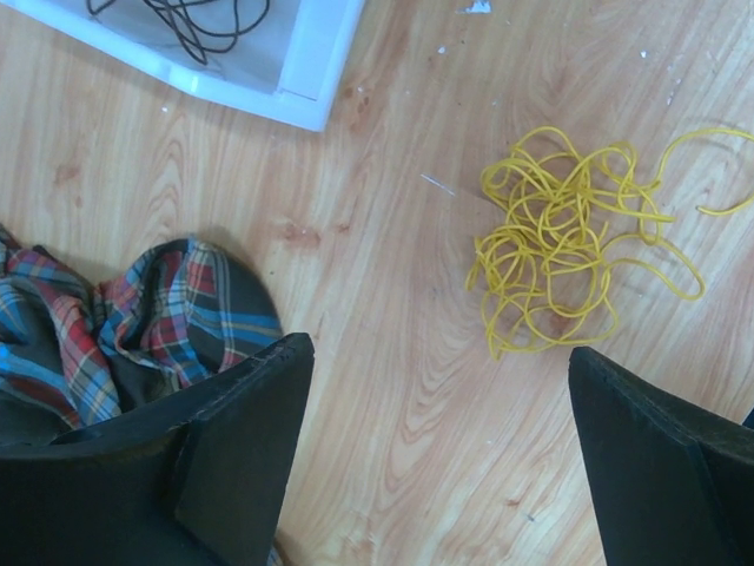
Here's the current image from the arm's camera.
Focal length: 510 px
- Say whether the arm needs to shift left or right to align with the plaid shirt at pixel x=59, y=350.
- Left.
- I need the approach-axis distance from the fingertips to the white plastic bin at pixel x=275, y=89. Measure in cm.
- Roughly 16 centimetres.
- what's the forward distance to the plaid shirt from the fingertips along the approach axis
Measure in cm.
- Roughly 9 centimetres.
